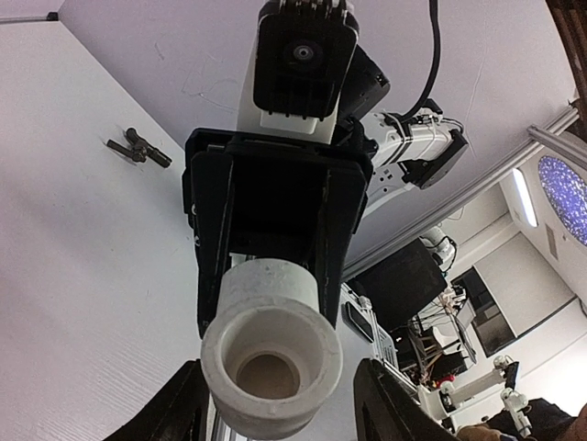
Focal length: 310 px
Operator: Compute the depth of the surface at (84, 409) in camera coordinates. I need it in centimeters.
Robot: About 22.2 centimeters.
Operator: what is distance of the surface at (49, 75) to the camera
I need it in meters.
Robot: About 0.416 meters.
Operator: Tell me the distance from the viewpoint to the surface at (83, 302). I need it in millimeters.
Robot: About 294 millimeters.
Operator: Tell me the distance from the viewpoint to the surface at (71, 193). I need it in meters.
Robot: About 0.358 meters.
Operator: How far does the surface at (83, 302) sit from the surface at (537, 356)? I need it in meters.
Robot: About 5.204 meters.
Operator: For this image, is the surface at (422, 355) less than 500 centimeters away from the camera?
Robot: Yes.
